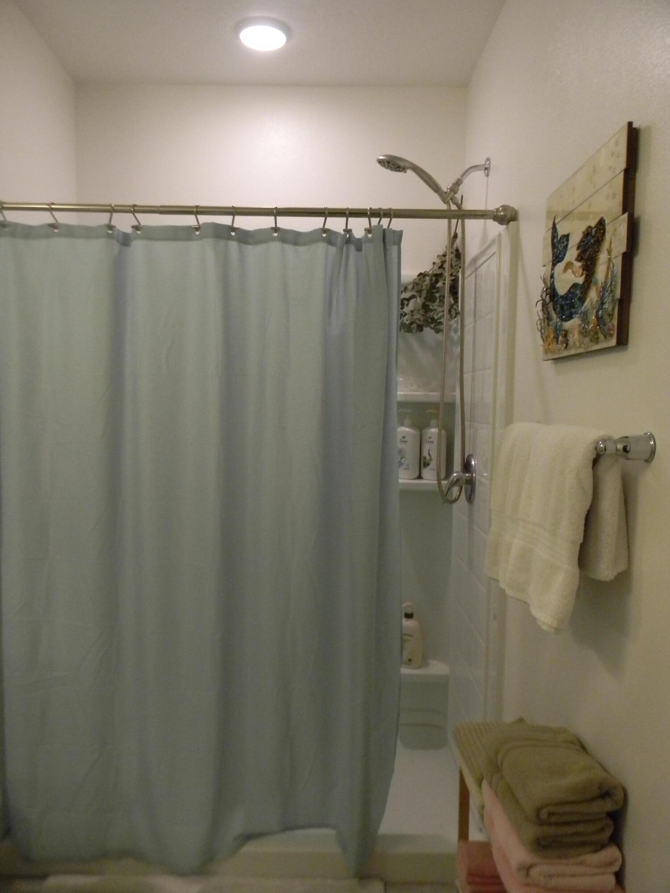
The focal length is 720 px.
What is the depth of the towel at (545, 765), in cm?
130.9
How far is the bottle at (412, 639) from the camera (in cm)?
287.1
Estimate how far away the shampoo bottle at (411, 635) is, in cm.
287.1
